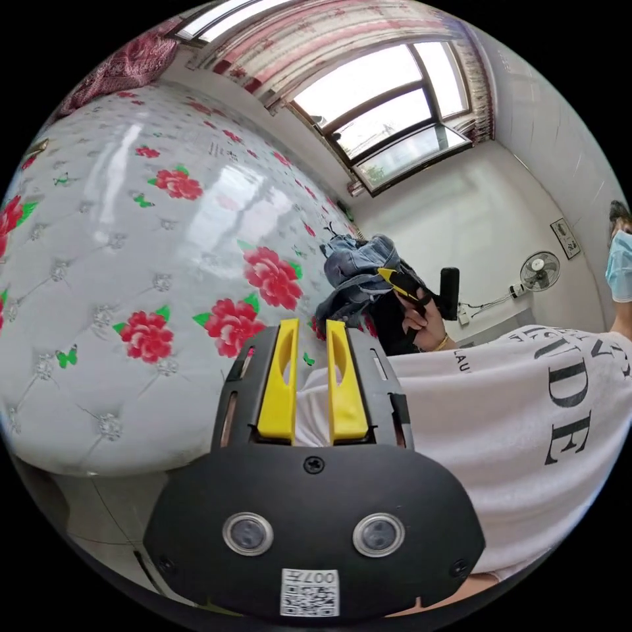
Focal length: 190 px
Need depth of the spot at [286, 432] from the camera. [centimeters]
around 6.0 cm

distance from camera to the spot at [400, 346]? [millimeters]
around 848 mm

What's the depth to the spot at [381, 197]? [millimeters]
around 1812 mm

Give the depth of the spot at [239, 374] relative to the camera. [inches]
around 3.1 in

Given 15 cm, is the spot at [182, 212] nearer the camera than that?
no

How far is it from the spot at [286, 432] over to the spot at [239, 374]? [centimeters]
around 3.6 cm

